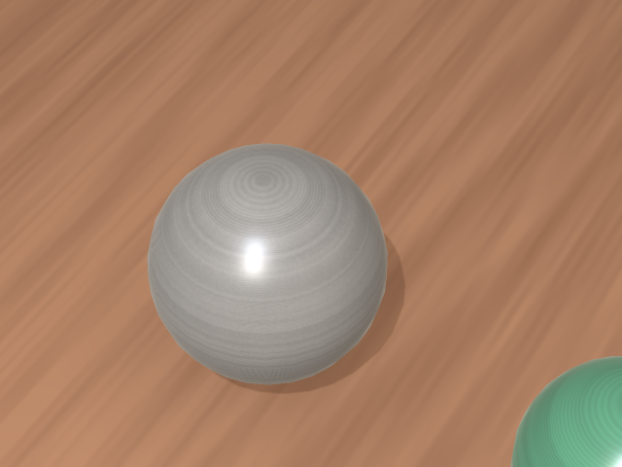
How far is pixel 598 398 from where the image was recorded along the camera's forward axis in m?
0.31

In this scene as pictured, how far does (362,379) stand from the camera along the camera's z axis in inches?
15.11

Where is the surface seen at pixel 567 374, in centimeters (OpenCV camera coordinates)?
(6.4, 3.5, 32.9)

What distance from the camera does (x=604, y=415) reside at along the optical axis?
309 millimetres

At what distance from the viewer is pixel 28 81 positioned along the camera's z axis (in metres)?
0.47

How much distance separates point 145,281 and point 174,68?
9.8 cm

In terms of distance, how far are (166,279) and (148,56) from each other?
15.2 cm

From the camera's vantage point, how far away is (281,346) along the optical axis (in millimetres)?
344

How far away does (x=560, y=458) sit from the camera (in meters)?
0.31

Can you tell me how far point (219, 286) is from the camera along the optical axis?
33.9 centimetres

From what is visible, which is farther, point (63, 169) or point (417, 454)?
point (63, 169)

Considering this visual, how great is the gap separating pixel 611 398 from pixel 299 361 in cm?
8.3

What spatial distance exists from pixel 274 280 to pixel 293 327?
0.01 m

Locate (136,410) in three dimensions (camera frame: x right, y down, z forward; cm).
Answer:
(-5.0, 5.0, 37.8)

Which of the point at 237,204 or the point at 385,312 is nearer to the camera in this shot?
the point at 237,204

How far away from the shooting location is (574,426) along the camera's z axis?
31.1cm
